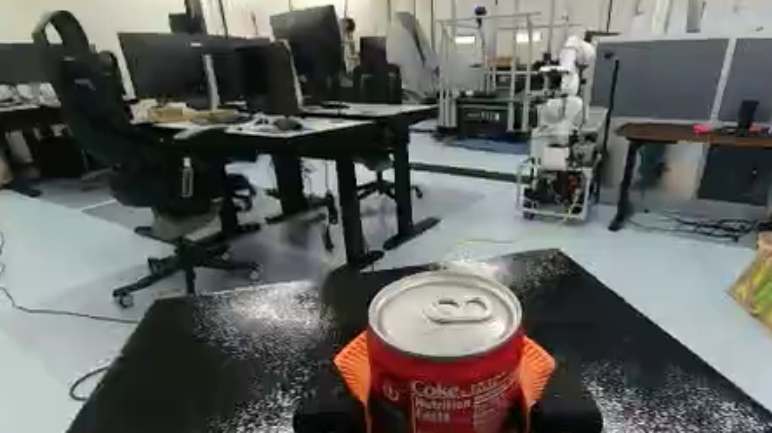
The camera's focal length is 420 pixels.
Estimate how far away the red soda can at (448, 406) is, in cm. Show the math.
Real size: about 4.9 cm
Endpoints: (376, 406), (512, 406)
Size in the image = 512 - 376 = 136 px
Distance = focal length * real size / size in the image = 420 * 4.9 / 136 = 15.1 cm
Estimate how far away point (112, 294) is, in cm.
208.7
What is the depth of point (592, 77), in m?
3.01
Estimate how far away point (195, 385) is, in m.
0.33
